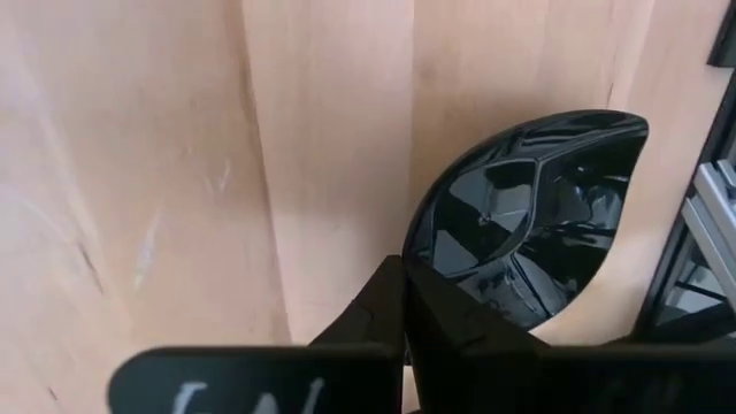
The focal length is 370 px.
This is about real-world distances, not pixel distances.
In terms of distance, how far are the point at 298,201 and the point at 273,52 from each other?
4.2cm

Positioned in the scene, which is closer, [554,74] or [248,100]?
[248,100]

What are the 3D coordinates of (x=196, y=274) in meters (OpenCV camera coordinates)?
(-0.052, 0.019, 0.111)

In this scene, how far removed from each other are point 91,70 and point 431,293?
9.0 cm

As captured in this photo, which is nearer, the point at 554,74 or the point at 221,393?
the point at 221,393

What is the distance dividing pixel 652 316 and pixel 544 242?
164 millimetres

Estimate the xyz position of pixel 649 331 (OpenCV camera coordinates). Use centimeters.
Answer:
(16.7, 7.3, 22.0)

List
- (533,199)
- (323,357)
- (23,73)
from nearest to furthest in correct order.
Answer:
(323,357)
(23,73)
(533,199)

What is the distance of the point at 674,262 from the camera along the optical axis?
0.203 meters

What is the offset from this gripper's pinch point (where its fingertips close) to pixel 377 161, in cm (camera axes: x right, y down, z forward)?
(-0.8, -3.4, 0.7)

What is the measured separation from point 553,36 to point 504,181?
5.6cm

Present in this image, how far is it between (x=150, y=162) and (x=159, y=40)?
0.030 metres

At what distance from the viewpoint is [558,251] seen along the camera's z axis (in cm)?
11.7

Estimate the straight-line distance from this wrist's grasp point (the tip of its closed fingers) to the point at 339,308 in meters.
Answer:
0.037

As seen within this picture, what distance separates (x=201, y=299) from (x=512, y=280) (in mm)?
97

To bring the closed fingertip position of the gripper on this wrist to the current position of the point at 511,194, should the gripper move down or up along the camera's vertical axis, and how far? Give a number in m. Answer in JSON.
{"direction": "up", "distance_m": 0.023}

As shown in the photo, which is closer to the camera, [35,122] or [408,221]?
[35,122]

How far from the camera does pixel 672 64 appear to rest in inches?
5.68

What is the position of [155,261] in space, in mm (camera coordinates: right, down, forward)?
(-61, 15, 105)

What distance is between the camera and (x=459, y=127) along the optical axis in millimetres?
122

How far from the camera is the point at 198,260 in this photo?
109 mm

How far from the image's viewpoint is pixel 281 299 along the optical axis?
125mm

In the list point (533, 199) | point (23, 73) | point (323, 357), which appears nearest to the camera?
point (323, 357)

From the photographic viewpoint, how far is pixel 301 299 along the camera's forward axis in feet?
0.419

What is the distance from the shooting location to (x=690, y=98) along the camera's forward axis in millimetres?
156

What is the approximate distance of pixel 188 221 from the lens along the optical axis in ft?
0.340

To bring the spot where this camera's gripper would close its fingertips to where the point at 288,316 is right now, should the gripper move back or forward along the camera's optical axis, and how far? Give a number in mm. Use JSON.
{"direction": "forward", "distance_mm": 19}
